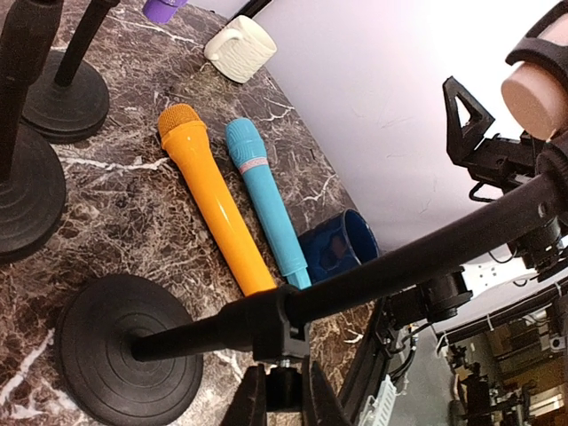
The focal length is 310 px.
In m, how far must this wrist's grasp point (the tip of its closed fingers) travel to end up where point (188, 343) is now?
0.06

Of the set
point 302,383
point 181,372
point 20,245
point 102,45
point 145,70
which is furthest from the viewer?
point 145,70

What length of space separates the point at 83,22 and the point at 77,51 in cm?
2.6

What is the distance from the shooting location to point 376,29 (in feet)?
1.92

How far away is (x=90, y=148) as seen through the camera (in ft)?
0.75

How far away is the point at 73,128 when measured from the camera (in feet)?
0.67

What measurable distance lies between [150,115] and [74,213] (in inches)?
6.02

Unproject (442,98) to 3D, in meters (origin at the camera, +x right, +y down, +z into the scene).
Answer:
(0.362, -0.252, 0.565)

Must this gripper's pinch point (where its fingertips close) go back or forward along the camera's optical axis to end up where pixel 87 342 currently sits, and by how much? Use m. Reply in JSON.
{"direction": "forward", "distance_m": 0.058}

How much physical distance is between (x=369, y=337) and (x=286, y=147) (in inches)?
13.53

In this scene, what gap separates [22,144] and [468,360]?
492.9 cm

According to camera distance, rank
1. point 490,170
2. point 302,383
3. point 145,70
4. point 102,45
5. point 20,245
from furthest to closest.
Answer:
point 145,70, point 102,45, point 490,170, point 20,245, point 302,383

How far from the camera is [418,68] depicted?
57.0cm

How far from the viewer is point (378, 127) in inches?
25.60

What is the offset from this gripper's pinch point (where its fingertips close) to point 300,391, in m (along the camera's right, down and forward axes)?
(0.004, -0.005, -0.018)

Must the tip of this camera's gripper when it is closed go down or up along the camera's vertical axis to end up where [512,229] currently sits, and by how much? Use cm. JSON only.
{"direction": "up", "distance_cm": 5.0}

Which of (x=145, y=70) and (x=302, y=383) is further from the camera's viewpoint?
(x=145, y=70)

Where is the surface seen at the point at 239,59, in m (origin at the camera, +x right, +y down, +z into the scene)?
(-0.061, -0.251, 0.450)

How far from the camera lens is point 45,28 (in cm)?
7.7

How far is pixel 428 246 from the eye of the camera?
0.07 meters

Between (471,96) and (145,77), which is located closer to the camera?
(471,96)

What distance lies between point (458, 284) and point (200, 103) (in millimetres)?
485

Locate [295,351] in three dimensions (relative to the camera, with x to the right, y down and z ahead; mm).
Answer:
(6, 44, 92)

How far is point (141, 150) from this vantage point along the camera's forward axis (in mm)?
274

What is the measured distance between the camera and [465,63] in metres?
0.52

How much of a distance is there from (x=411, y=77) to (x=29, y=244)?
0.71 m
